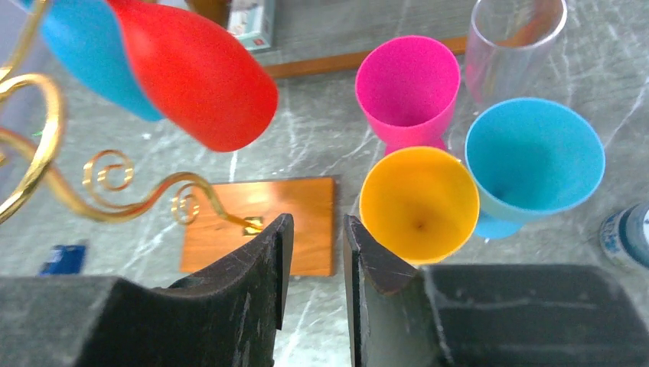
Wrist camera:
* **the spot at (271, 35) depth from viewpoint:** 50.7 centimeters
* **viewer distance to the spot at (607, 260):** 32.7 centimeters
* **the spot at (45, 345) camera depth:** 2.9 centimeters
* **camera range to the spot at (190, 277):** 7.9 centimeters
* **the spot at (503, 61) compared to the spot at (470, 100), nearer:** The spot at (503, 61)
